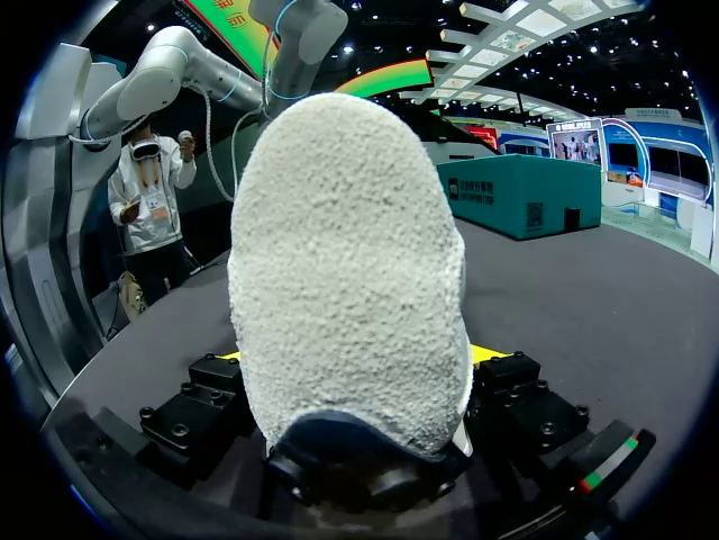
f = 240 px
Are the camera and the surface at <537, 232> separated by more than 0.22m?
yes
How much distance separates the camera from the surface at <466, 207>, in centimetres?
49.9cm
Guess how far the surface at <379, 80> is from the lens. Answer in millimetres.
4658mm
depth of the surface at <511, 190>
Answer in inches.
12.9in
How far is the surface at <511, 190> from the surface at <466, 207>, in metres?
0.171m
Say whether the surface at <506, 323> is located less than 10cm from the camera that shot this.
no
